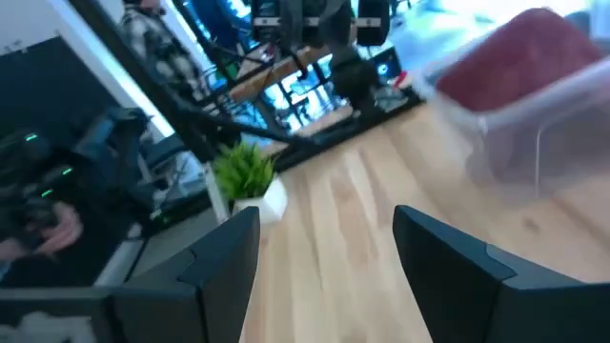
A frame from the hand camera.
<question>For pixel [16, 40] and pixel [493, 196], which is farther from the camera?</question>
<answer>pixel [16, 40]</answer>
<question>does pixel [22, 57] sit further than 4.4 metres away from the lens
Yes or no?</question>
<answer>no</answer>
<question>depth from camera for pixel [482, 245]
I need it in meters. Number only.</question>
<answer>0.07</answer>
<question>From this vantage point, how far off is pixel [31, 26] in meters? Number only.</question>
<answer>2.46</answer>
<question>I'd like to know which is nearer the camera: pixel [59, 68] or pixel [599, 63].</question>
<answer>pixel [599, 63]</answer>
<question>Estimate the distance that separates pixel [493, 196] and pixel [16, 40]. I need it in meters. Number only.</question>
<answer>3.31</answer>
<question>How far off is pixel [59, 68] from pixel [31, 26] in meters? Number only.</question>
<answer>0.33</answer>
